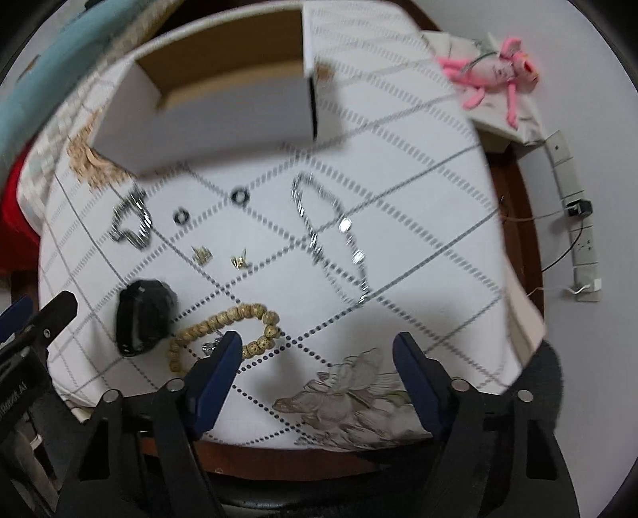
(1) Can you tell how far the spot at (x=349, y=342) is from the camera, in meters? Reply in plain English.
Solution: Looking through the camera, the spot at (x=349, y=342) is about 0.162 m away.
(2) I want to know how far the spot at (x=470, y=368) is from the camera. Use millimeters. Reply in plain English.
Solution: Seen from the camera, the spot at (x=470, y=368) lies at a depth of 156 mm.
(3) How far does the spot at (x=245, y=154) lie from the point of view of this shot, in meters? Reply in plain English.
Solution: Along the camera's viewing axis, the spot at (x=245, y=154) is 0.176 m out.
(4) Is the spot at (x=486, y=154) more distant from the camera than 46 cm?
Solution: Yes
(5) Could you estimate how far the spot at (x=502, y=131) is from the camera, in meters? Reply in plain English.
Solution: The range from the camera to the spot at (x=502, y=131) is 0.430 m.
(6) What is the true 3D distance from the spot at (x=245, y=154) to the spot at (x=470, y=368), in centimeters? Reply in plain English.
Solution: The distance from the spot at (x=245, y=154) to the spot at (x=470, y=368) is 24.7 cm.
